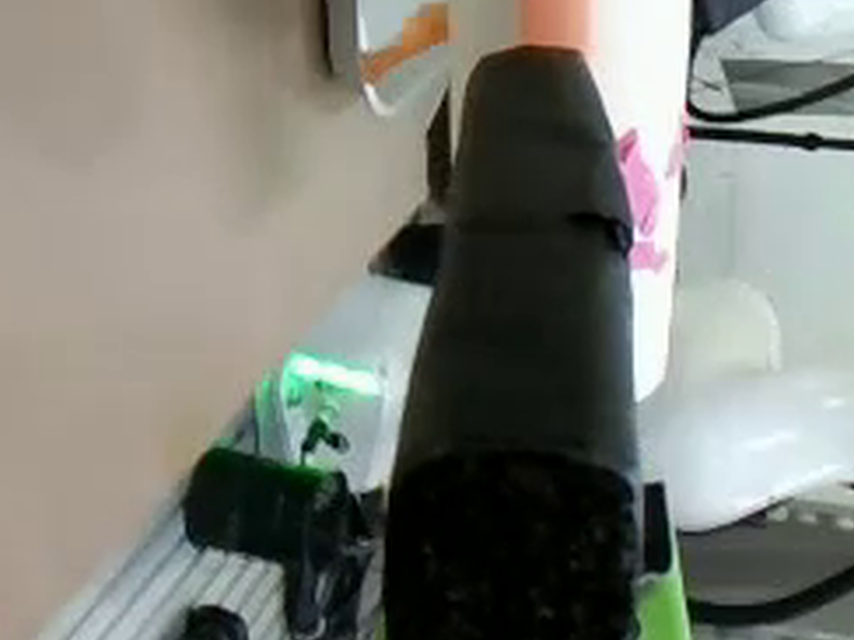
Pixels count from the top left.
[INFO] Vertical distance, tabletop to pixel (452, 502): 25.2 cm
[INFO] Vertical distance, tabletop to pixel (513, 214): 24.8 cm
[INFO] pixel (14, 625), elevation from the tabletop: 0.0 cm
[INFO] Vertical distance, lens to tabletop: 27.5 cm
